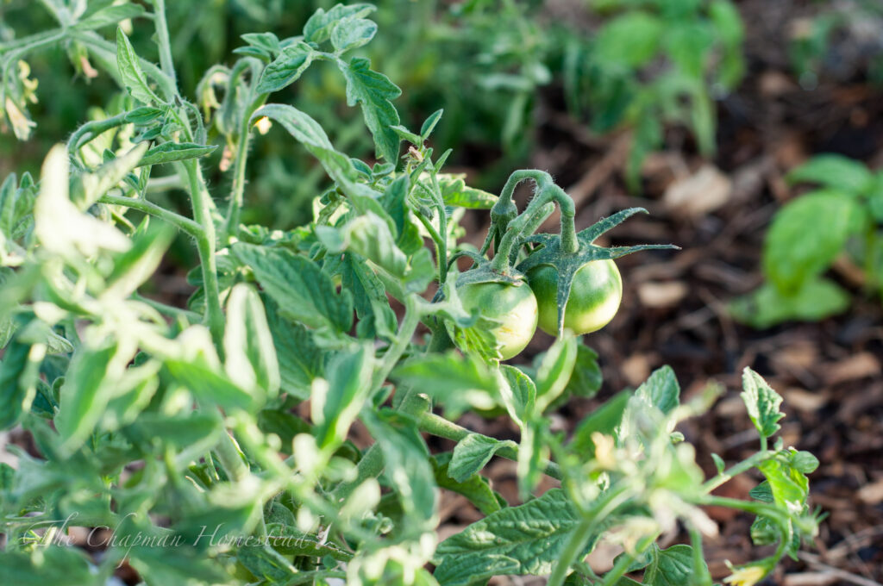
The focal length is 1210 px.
> How broad is the green tomato seen at <582, 298>?
A: 3 centimetres B: 1 centimetre
A: 3 centimetres
> Estimate how far from the lens the green tomato seen at <582, 298> is.
A: 17 centimetres B: 12 centimetres C: 25 centimetres D: 38 centimetres
D: 38 centimetres
> Please report the distance between the lens and the hairy stem seen at <206, 250>.
A: 10 centimetres B: 70 centimetres C: 19 centimetres D: 36 centimetres
D: 36 centimetres
> Depth to the tomato calyx seen at <581, 255>, please.
A: 13 centimetres B: 22 centimetres C: 37 centimetres D: 7 centimetres
C: 37 centimetres
